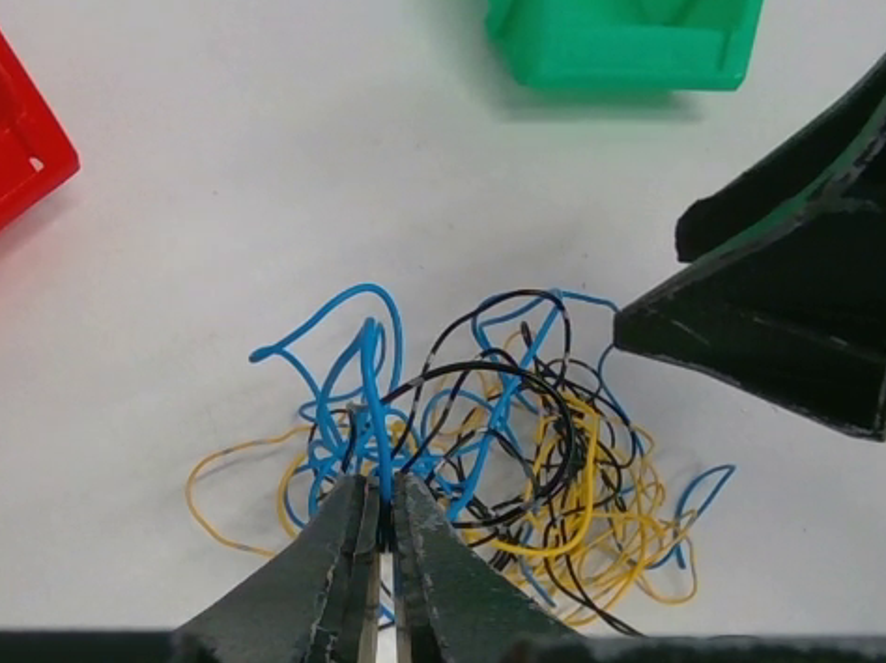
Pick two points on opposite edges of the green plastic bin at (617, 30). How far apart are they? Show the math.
Real size ≈ 13.3 cm
Opposite edges: (488, 14), (759, 14)
Size in pixels = 759 - 488 = 271 px
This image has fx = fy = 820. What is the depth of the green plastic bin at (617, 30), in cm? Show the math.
Depth = focal length * real size / size in pixels = 820 * 13.3 / 271 = 40.2 cm
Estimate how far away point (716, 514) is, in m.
0.340
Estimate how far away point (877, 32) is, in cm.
51.5
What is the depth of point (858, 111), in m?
0.238
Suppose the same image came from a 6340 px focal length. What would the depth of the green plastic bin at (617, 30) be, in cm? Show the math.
Depth = focal length * real size / size in pixels = 6340 * 13.3 / 271 = 311.2 cm
